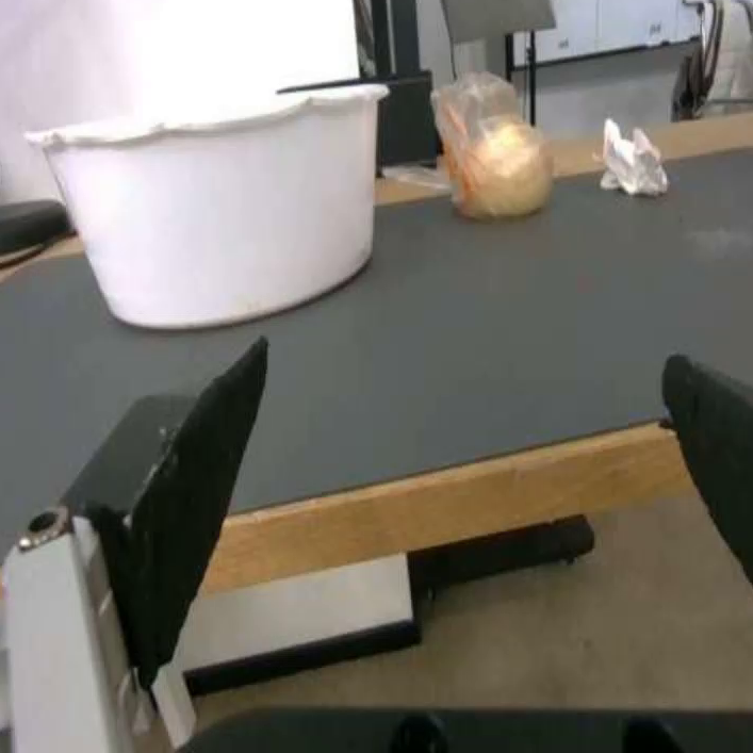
Prompt: Tell me the distance from the camera to the plastic bag at (x=496, y=154). (in centimeters)
Response: 42.6

Prompt: width of the plastic bag at (x=496, y=154)? (in centimeters)
Response: 8.1

Prompt: I'm wondering how far the plastic bag at (x=496, y=154) is from the small white tissue at (x=635, y=170). (in centimeters)
Response: 13.1

